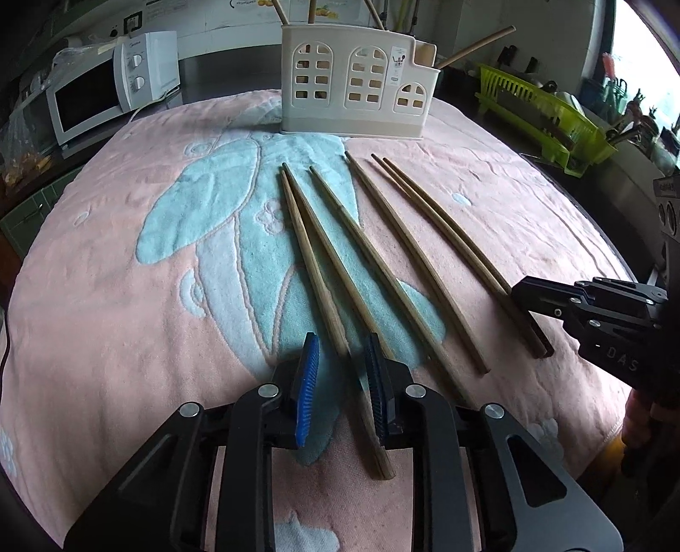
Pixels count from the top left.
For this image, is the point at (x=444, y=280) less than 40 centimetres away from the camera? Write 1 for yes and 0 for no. 1
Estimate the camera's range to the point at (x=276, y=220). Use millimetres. 186
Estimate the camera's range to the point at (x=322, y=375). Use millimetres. 121
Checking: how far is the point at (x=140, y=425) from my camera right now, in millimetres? 86
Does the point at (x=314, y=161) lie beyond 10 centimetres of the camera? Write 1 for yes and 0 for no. 1
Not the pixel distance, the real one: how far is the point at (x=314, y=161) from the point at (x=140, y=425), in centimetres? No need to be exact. 26
